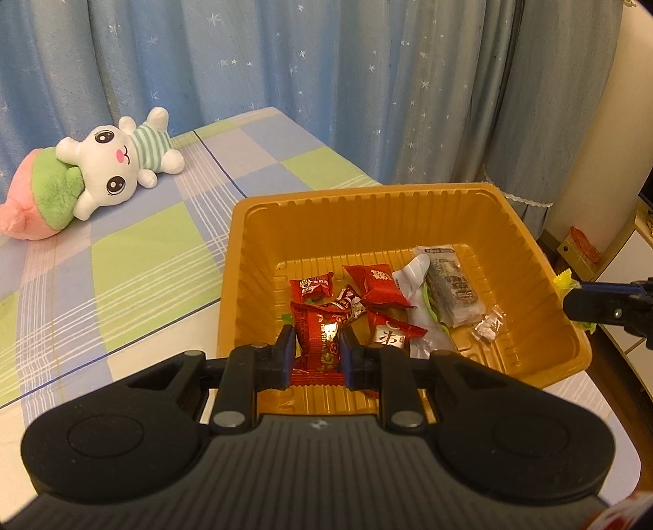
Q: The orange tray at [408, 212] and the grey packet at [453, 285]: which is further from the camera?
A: orange tray
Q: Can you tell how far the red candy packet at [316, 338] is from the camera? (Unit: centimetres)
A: 15.1
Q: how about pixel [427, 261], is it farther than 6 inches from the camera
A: Yes.
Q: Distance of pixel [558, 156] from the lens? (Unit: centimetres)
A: 82.6
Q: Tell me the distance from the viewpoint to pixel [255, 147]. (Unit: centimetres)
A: 46.6
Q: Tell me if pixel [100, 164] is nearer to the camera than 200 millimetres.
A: No.
